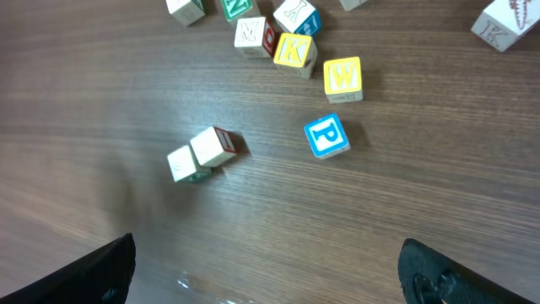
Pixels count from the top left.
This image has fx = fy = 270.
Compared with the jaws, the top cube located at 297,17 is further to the right in the image.
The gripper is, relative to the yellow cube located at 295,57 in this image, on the left.
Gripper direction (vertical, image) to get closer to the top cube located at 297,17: up.
